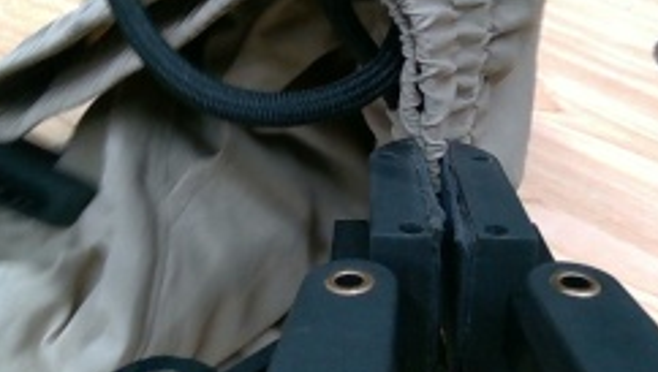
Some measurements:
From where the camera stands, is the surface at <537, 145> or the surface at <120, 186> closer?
The surface at <120, 186>.

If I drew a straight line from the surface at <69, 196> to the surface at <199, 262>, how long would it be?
5.9cm.

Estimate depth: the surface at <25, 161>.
22.4cm.

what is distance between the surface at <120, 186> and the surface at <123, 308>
4.6cm.

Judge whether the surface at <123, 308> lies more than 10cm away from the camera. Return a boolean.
True

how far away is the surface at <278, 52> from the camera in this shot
18.9cm.

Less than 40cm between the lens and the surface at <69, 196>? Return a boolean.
True

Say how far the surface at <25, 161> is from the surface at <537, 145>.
21.3cm.

